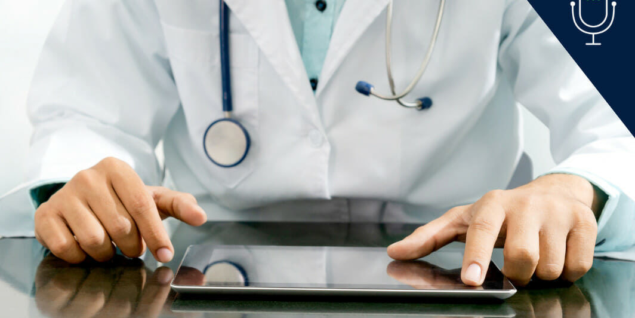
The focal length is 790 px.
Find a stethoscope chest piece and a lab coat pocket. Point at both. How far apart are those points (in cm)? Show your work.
Stethoscope chest piece: pixel (226, 142), depth: about 73.7 cm
Lab coat pocket: pixel (209, 91), depth: about 75.2 cm
Difference across the image: about 5.2 cm
Depth difference = 75.2 - 73.7 = 1.5 cm
Straight-line distance = sqrt(difference across the image^2 + depth difference^2) = sqrt(5.2^2 + 1.5^2) = 5.4 cm
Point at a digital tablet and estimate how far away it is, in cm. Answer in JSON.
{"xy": [328, 272], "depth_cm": 53.0}
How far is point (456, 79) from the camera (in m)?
0.736
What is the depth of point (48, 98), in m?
0.738
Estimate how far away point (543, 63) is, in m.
0.723
